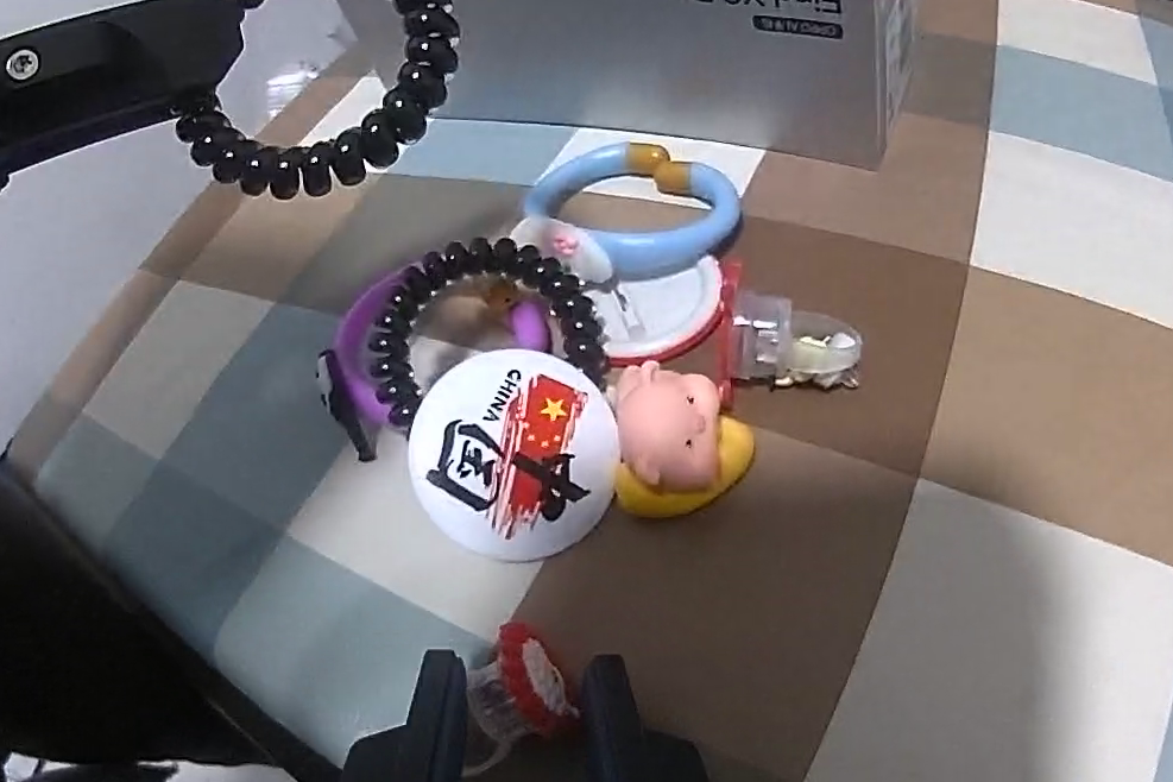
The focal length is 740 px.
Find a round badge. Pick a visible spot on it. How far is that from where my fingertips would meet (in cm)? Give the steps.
Where the fingertips would meet: at (532, 688), depth ≈ 12.9 cm
Round badge: at (516, 440), depth ≈ 14.0 cm
Forward = object depth − fingertip depth = 14.0 − 12.9 = 1.1 cm
Right of the fingertips ≈ -0.3 cm
Down from the fingertips ≈ -4.5 cm
Distance = √(forward² + right² + down²) = √(1.1² + (-0.3)² + (-4.5)²) = 4.6 cm
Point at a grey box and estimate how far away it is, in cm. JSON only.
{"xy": [694, 0], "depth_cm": 15.2}
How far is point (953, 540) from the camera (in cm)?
11.8
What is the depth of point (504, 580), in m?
0.144
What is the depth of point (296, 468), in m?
0.177
